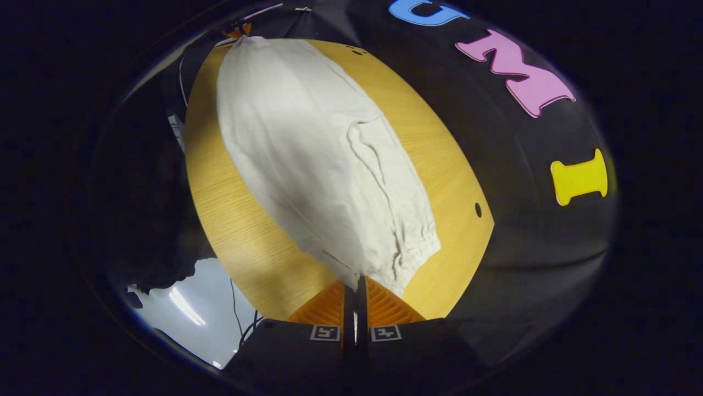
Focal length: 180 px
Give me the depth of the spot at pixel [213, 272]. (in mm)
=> From the viewpoint of this photo, the spot at pixel [213, 272] is 699 mm away.
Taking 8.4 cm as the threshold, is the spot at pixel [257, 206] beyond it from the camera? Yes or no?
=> Yes.
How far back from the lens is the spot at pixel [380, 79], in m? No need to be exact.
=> Looking through the camera, the spot at pixel [380, 79] is about 0.46 m away.
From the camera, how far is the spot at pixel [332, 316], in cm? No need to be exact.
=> The depth of the spot at pixel [332, 316] is 8 cm.
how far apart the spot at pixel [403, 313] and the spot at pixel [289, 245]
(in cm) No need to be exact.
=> A straight line from the spot at pixel [403, 313] to the spot at pixel [289, 245] would be 14 cm long.
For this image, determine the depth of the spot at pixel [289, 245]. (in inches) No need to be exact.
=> Looking through the camera, the spot at pixel [289, 245] is about 7 in away.
